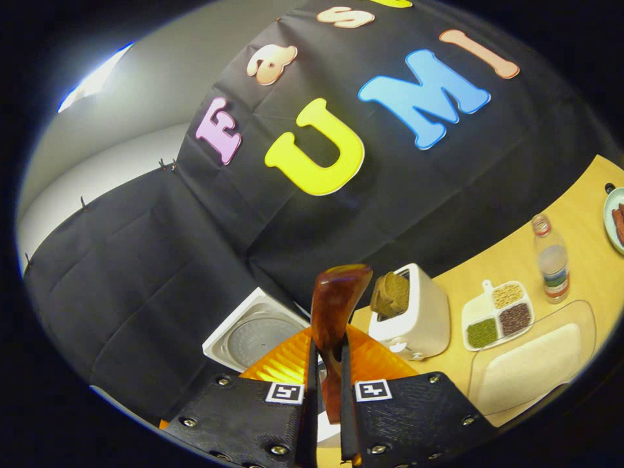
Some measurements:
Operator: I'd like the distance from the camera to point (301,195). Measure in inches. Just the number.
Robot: 31.6
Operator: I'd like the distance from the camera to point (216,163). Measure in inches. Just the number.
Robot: 37.5
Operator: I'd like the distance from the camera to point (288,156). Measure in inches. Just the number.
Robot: 29.5
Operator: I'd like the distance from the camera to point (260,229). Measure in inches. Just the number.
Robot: 38.8
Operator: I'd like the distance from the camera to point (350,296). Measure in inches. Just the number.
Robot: 3.6
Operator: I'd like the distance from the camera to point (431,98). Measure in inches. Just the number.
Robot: 17.1
